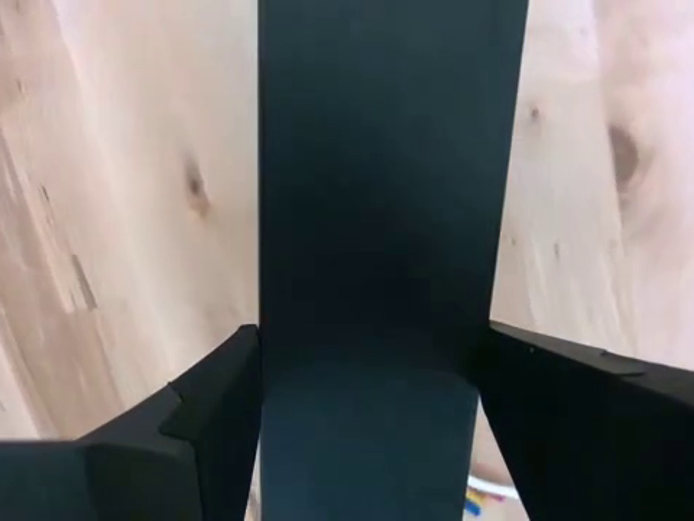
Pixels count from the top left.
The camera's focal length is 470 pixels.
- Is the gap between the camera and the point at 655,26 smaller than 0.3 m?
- yes
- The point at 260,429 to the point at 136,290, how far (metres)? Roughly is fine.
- about 0.15 m
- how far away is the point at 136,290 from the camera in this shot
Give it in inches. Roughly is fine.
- about 9 in
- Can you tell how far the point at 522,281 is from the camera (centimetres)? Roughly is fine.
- about 22 cm
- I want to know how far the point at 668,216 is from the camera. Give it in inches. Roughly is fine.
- about 8 in
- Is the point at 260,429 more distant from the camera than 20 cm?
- no
